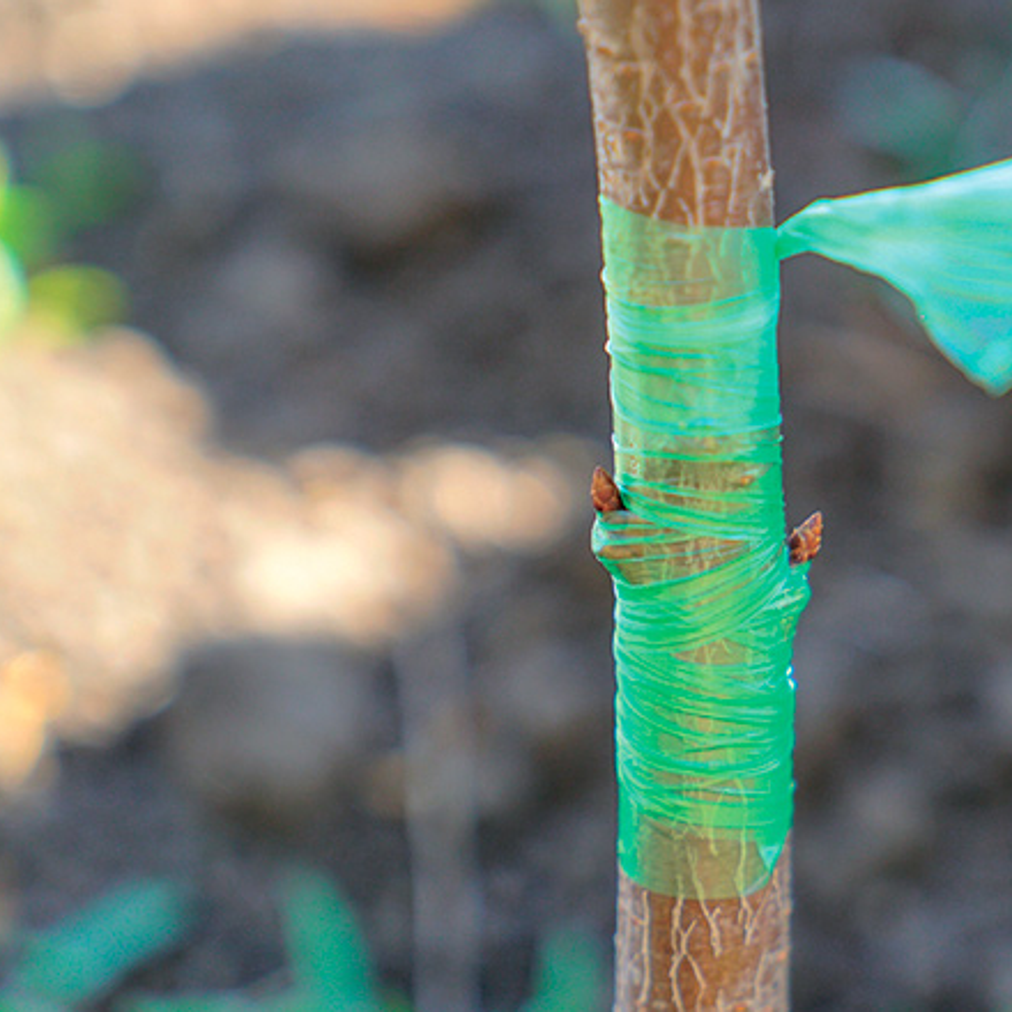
> Distance from camera: which is greater, the green grafting tape located at [732, 488] or the green leaf located at [102, 944]? Answer in JSON.
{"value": "green leaf"}
> depth from camera for the surface at [753, 767]
Use cm. Answer in JSON.
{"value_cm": 26}
> how far behind the surface at [693, 320], depth-wise, is the surface at [928, 829]? Use cm. Answer in JSON.
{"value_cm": 20}
> distance camera the surface at [350, 576]
Use cm. Answer in JSON.
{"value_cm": 49}
